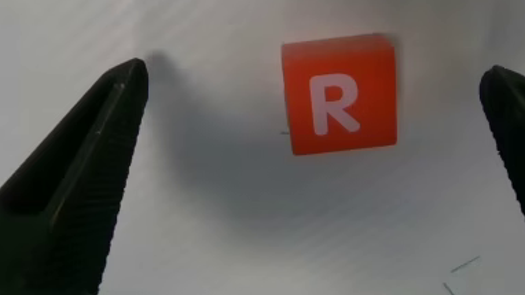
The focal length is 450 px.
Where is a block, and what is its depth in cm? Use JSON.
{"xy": [341, 69], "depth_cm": 11.4}
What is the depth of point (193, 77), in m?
0.132
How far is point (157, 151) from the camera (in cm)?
14.1
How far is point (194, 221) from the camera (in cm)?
15.1
